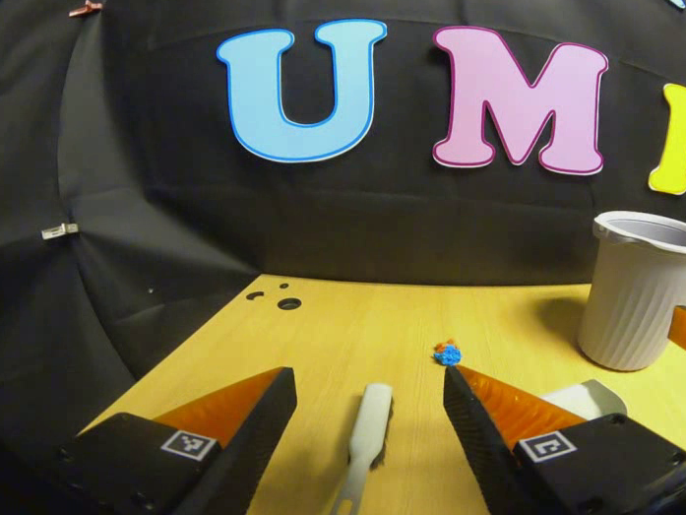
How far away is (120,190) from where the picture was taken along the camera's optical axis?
0.593 metres

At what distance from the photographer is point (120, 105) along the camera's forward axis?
0.521 m

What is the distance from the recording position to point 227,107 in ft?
1.667

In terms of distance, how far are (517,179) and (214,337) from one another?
2.150 ft

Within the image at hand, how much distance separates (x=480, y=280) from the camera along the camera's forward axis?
0.642 meters

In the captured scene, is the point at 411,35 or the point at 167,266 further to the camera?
the point at 167,266

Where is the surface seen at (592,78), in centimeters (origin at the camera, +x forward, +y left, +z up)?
(34.3, -45.3, 35.9)

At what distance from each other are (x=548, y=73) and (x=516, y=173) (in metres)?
0.228

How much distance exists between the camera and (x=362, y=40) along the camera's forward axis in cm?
40.8

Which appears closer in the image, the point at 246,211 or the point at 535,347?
the point at 535,347

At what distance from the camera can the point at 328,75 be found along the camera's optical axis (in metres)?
0.453

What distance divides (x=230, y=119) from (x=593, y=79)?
2.291ft

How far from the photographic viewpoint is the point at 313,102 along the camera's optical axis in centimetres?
48.4

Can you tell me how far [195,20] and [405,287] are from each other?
811 millimetres

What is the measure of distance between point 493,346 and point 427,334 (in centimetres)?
12.1

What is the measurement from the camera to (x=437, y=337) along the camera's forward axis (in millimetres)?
524

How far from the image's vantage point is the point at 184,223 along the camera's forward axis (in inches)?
26.46

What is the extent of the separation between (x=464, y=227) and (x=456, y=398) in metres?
0.515

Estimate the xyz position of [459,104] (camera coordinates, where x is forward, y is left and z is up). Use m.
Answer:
(0.444, -0.193, 0.288)

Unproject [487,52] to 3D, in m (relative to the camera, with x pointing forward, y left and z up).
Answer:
(0.381, -0.240, 0.387)
